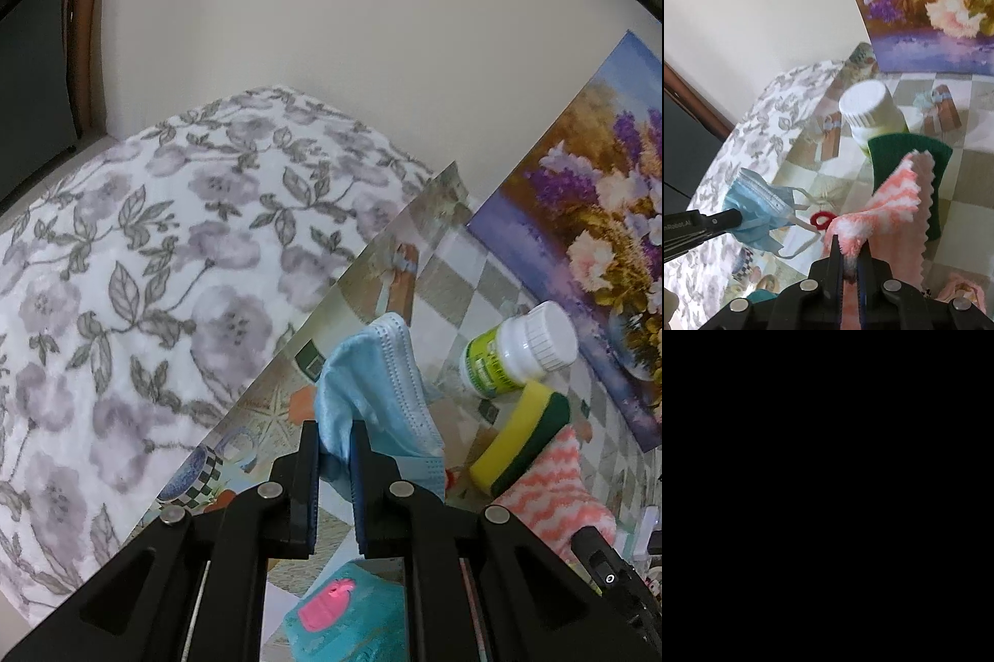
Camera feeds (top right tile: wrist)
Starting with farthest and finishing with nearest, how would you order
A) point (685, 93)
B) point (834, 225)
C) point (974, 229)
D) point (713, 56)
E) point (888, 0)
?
point (685, 93) > point (713, 56) > point (888, 0) > point (974, 229) > point (834, 225)

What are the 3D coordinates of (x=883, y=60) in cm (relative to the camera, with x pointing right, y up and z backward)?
(9.4, 18.8, -36.5)

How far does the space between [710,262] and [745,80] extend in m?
0.724

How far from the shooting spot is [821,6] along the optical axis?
41.2 cm

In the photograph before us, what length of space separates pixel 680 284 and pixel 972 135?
602mm

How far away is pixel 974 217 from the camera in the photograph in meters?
0.186

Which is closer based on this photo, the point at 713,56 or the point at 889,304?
the point at 889,304

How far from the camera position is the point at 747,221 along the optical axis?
224mm

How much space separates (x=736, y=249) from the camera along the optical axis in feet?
1.087

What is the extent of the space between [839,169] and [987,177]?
0.191m

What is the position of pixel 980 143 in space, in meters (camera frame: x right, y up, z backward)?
(0.176, 0.029, -0.222)

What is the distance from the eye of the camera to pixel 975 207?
0.190 meters

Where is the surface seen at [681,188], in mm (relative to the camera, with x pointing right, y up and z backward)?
(-911, -124, -1172)

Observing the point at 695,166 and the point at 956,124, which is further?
the point at 695,166

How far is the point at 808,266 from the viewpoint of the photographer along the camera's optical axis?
9.92 inches

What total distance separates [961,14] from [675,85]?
1427 millimetres

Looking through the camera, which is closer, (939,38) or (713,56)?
(939,38)

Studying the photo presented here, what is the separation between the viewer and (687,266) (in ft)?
1.265

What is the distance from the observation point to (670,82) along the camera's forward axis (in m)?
1.047

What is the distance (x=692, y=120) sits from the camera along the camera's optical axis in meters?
1.198

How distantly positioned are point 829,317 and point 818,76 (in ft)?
1.676

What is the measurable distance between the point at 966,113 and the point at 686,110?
143.2cm

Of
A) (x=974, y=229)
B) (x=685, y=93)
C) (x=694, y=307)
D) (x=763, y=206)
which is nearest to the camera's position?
(x=974, y=229)
